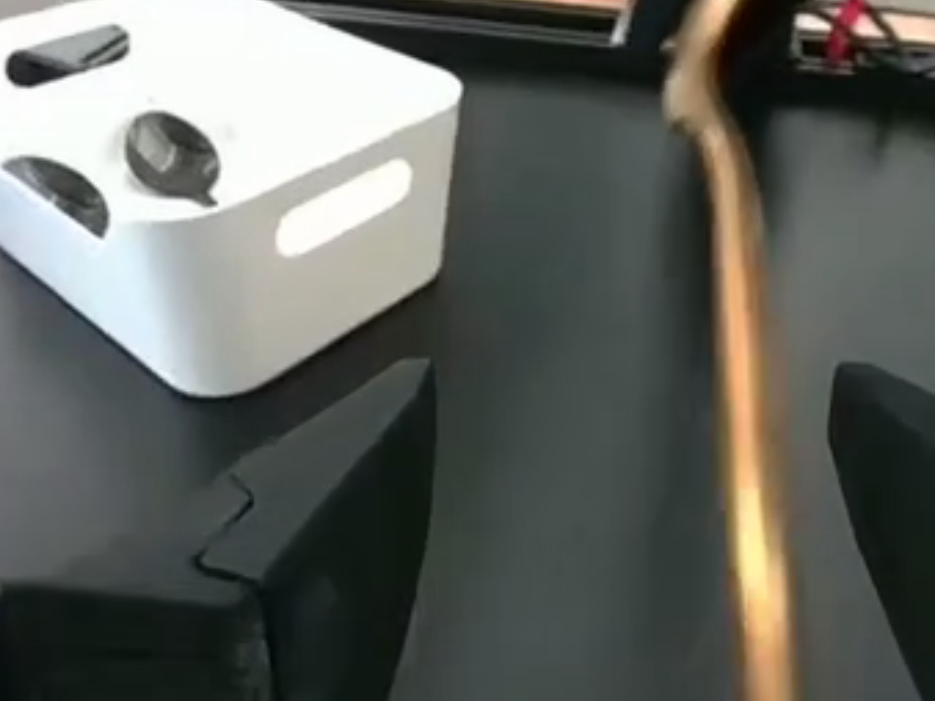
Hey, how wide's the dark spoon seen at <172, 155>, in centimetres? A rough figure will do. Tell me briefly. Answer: Best guess: 4 cm.
